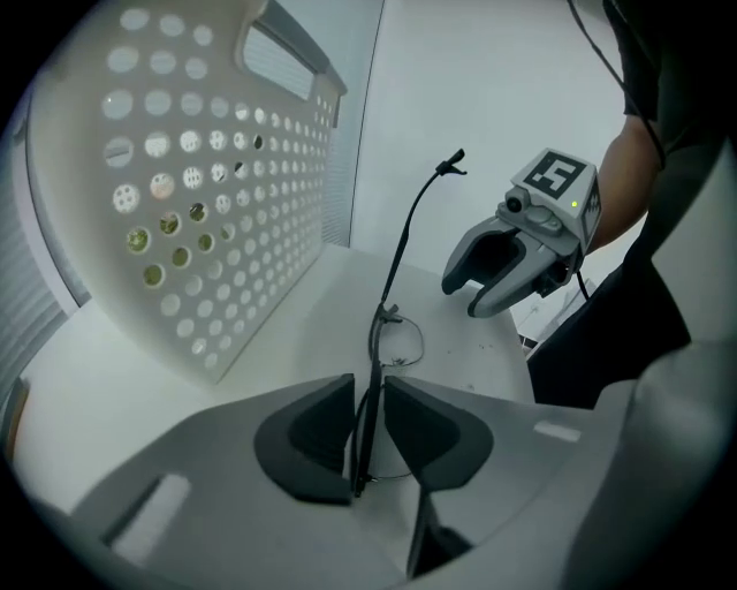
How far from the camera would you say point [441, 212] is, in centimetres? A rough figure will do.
80 cm
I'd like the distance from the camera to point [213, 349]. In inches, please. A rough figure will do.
3 in
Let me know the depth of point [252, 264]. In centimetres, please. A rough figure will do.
11 cm
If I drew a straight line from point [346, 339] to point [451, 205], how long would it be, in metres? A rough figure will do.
0.89 m
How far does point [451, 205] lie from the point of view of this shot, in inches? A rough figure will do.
30 in
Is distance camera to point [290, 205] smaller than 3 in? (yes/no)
no
